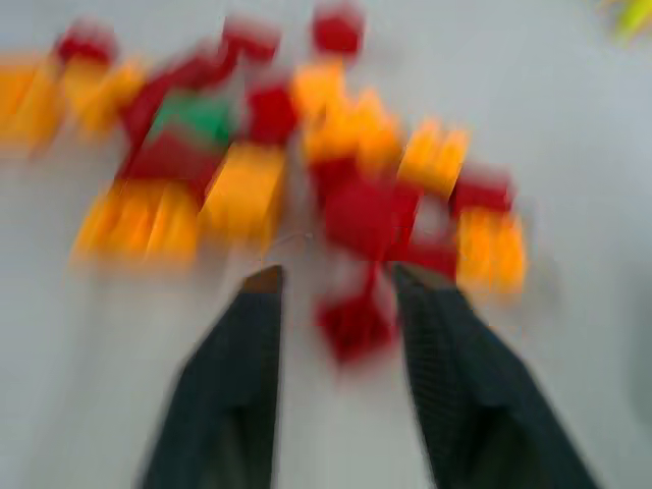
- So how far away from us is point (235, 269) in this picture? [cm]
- 18.4 cm
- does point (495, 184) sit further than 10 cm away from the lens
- Yes
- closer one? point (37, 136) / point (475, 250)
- Point (475, 250)
